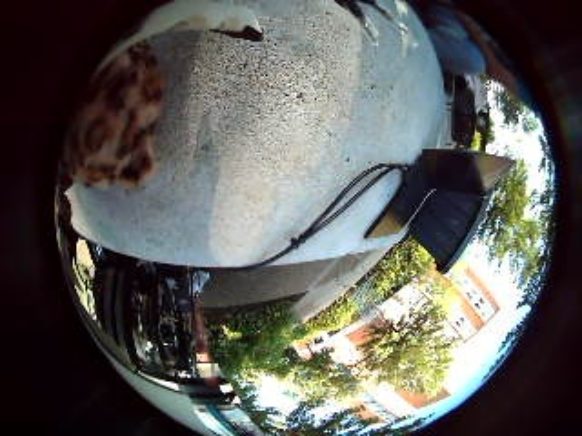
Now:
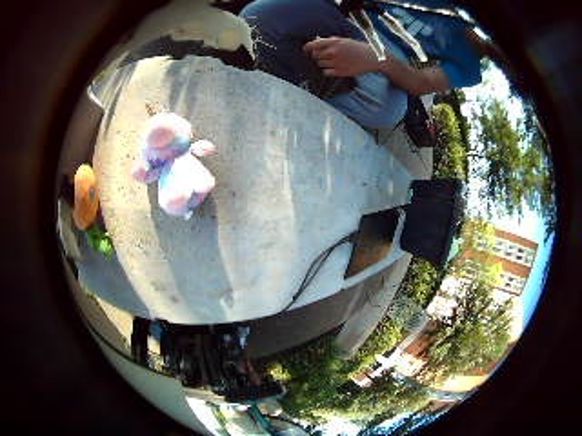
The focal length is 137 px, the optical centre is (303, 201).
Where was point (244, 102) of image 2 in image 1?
out of view
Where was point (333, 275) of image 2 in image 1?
[360, 225]
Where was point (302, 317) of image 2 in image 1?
[272, 274]
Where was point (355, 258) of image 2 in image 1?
[393, 212]
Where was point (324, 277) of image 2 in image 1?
[351, 222]
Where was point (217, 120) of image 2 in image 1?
out of view
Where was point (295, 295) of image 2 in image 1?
[299, 238]
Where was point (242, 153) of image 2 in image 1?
out of view
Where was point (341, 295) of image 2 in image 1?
[315, 262]
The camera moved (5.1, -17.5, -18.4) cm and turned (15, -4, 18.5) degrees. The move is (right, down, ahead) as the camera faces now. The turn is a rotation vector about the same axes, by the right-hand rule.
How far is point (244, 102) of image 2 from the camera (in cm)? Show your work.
Same point in image 1: out of view, so can't triangulate
Depth by eye ≈ 20.3 cm
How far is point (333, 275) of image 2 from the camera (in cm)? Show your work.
Same point in image 1: (360, 225)
Lens distortion: too large to triangulate
Depth by eye ≈ 42.1 cm
